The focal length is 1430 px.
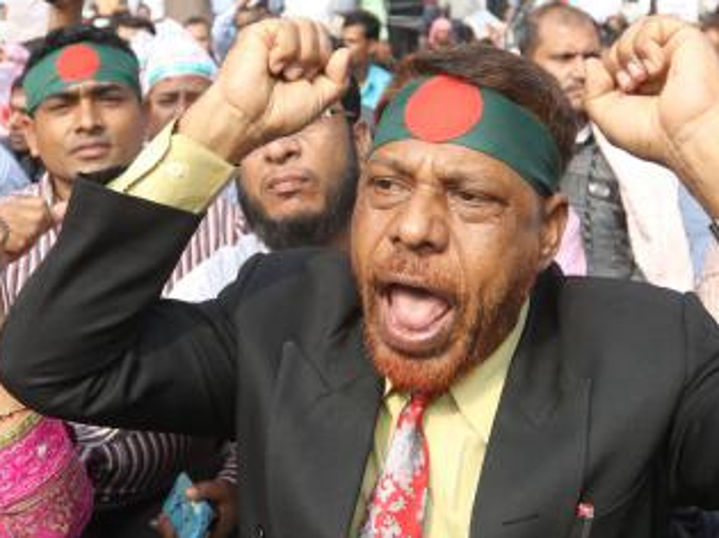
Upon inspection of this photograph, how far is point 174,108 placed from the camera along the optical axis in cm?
567

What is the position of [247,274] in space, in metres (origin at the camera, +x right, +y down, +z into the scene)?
(-0.20, 0.01, 2.53)

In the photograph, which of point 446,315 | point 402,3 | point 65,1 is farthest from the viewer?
point 402,3

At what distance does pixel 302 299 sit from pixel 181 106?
3.36 m

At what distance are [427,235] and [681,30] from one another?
0.52m

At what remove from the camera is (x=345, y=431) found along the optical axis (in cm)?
224

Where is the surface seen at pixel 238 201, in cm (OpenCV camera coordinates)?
(-37, -21, 438)

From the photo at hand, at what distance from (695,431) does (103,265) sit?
0.95m

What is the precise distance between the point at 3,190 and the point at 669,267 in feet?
8.41

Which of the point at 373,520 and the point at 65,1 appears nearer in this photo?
the point at 373,520

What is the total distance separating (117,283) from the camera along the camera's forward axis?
2240 mm

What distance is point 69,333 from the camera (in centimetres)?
223

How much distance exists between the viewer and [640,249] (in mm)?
5016

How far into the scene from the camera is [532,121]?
2.25 m

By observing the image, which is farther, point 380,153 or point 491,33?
point 491,33

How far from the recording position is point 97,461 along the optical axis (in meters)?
2.86

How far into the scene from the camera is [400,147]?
87.6 inches

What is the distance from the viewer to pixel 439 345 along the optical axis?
86.8 inches

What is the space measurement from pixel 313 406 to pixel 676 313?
59 cm

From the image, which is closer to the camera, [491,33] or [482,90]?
[482,90]

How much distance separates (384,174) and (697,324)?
1.80 feet

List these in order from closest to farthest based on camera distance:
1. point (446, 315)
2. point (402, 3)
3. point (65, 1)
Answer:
point (446, 315) → point (65, 1) → point (402, 3)

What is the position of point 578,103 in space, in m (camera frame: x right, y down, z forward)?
(0.84, -0.64, 5.58)
